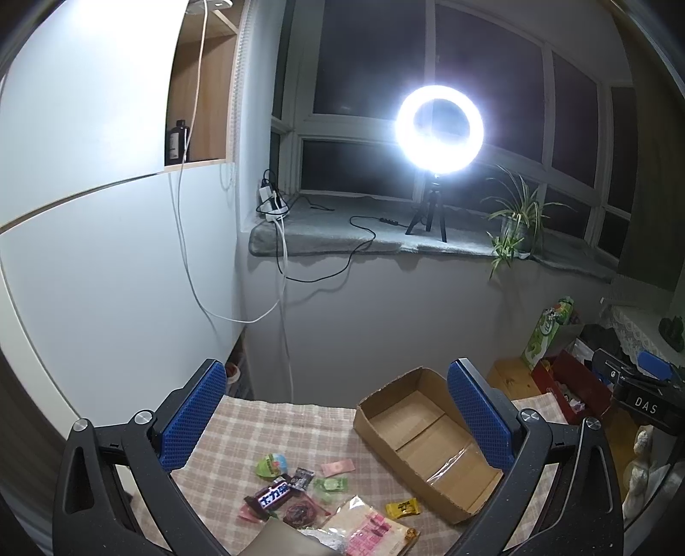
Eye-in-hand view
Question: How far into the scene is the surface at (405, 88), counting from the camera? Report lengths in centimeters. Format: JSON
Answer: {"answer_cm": 110.9}

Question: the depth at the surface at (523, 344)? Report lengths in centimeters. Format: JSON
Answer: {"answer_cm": 87.6}

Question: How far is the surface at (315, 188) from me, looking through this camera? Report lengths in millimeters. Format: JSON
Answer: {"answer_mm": 1405}

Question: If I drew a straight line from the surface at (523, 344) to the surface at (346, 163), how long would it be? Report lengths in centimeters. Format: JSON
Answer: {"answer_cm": 125.8}

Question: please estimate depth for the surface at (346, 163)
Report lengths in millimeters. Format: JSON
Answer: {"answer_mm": 1340}

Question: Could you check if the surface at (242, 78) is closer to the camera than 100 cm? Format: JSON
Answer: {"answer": true}

